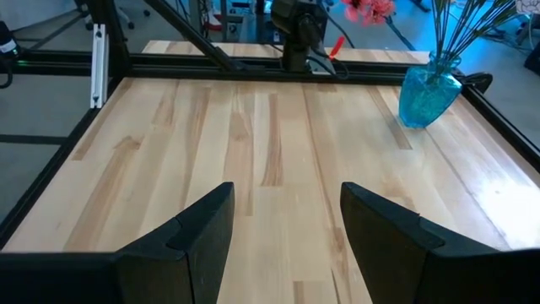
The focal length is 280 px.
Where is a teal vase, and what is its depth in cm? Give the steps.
Pixel: (430, 88)
Opposite edges: (428, 125), (433, 52)
Apparent size = sqrt((433 - 428)**2 + (125 - 52)**2) = 73 px
True size ~ 12.4 cm
Distance from the camera = focal length * true size / apparent size = 280 * 12.4 / 73 = 47.6 cm
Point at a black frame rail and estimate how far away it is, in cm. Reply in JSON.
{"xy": [44, 62], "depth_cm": 56.1}
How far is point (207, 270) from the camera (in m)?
0.070
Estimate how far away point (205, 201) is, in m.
0.085
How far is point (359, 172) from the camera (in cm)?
40.8
